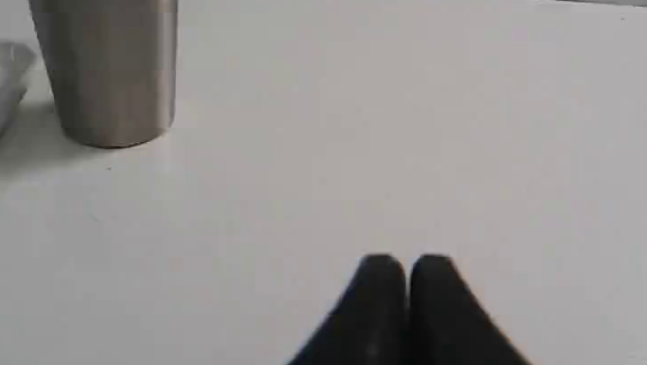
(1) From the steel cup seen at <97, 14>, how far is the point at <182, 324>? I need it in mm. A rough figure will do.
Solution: 159
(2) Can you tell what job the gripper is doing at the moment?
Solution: Not clear; it isn't holding anything visible
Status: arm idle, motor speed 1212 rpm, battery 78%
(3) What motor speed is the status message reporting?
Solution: 1212 rpm
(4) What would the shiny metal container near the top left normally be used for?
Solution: Probably holding drinks or small items
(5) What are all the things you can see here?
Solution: A metal cup-like container, part of a pale, shiny object at the left edge, a white surface and two dark gripper fingertips.
